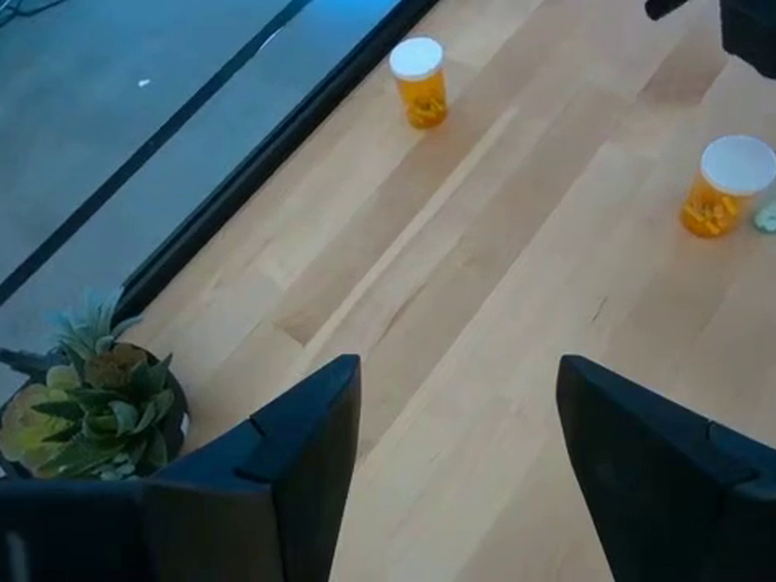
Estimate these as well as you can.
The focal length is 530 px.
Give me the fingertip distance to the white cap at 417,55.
15.6 inches.
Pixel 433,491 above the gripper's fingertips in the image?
No.
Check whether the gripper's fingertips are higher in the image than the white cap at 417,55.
No.
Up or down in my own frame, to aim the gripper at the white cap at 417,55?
Up.
